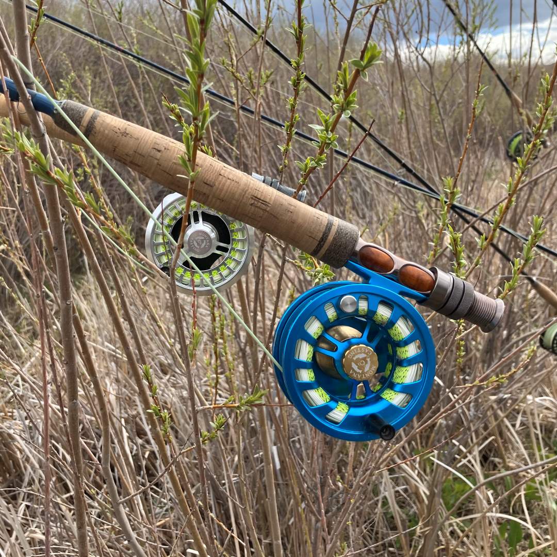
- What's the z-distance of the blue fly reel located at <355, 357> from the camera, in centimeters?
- 56.0 centimeters.
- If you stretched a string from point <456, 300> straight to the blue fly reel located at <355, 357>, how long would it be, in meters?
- 0.078 meters.
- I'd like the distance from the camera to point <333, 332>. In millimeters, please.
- 572 millimeters.
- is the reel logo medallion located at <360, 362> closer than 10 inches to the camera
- No.
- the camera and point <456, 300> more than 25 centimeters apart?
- Yes.
